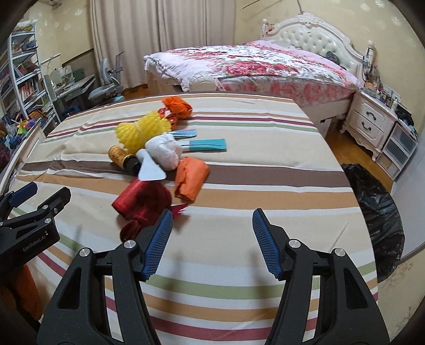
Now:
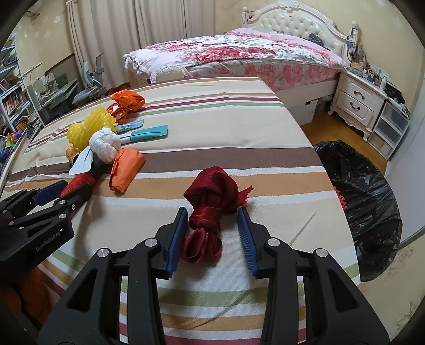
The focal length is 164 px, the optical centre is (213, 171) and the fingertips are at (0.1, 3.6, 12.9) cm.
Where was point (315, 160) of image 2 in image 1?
[345, 182]
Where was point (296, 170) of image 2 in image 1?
[333, 189]
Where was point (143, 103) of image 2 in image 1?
[191, 111]
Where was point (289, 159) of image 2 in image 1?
[328, 180]
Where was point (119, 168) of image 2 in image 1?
[188, 177]
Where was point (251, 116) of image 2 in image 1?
[296, 140]
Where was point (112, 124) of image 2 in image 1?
[168, 130]
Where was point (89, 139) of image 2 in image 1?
[145, 142]
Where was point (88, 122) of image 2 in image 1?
[144, 124]
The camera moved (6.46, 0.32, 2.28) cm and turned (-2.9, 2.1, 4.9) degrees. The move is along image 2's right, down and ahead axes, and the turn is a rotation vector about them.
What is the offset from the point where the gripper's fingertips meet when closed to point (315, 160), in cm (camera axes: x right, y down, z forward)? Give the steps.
Match in image 1: (345, 182)
Lens distortion: too large to triangulate
Estimated depth: about 15.6 cm
Right of the camera: about 11.3 cm
Down from the camera: about -1.2 cm
From the fingertips = (right, down, depth) - fingertips = (11.3, -1.2, 15.6) - (0.1, 3.6, 12.9) = (11.2, -4.8, 2.7) cm
Would the fingertips close on that exact spot? no
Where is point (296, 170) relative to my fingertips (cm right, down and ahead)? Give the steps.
Match in image 1: (333, 189)
Lens distortion: too large to triangulate
Estimated depth: about 15.0 cm
Right of the camera: about 8.3 cm
Down from the camera: about -0.1 cm
From the fingertips = (right, down, depth) - fingertips = (8.3, -0.1, 15.0) - (0.1, 3.6, 12.9) = (8.2, -3.7, 2.1) cm
Would the fingertips close on that exact spot? no
